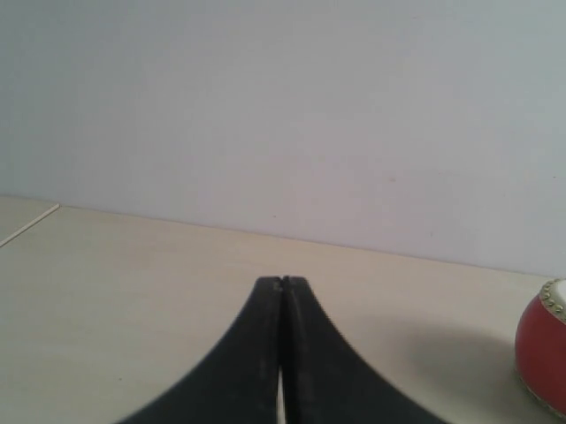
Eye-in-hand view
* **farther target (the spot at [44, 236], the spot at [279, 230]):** the spot at [279, 230]
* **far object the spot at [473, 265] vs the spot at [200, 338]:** the spot at [473, 265]
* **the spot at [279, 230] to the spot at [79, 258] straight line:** 12 inches
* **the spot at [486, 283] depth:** 26 inches
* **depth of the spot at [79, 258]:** 23 inches
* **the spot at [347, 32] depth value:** 24 inches
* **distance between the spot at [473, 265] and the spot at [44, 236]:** 26 inches
